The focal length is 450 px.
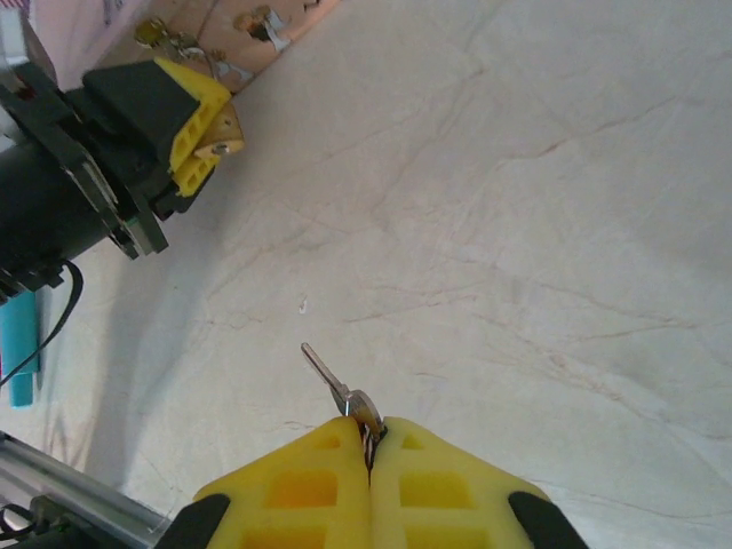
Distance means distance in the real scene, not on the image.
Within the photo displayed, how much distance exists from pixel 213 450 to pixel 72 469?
0.226 m

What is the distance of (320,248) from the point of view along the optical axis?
0.878 ft

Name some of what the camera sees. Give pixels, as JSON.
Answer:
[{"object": "teal pen", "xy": [17, 344]}, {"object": "small silver key", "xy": [329, 381]}]

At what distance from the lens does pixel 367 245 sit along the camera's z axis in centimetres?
24.8

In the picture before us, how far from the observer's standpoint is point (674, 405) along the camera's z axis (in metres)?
0.163

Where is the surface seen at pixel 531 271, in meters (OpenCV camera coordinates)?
(0.075, -0.002, 0.196)

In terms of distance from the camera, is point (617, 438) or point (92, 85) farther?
point (92, 85)

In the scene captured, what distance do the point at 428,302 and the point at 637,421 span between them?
10.0 centimetres

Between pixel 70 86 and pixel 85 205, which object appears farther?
pixel 70 86

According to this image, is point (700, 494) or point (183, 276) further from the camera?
point (183, 276)

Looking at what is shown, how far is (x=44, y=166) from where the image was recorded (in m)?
0.198

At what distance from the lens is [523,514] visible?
58 millimetres

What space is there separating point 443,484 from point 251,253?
253 millimetres

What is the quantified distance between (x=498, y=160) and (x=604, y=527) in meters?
0.158

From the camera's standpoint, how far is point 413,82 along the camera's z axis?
0.238 meters

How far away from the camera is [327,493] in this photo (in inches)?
2.83

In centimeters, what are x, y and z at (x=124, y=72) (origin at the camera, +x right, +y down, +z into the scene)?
(-11.8, -10.2, 22.3)

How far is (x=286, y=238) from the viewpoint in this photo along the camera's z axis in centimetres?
28.5
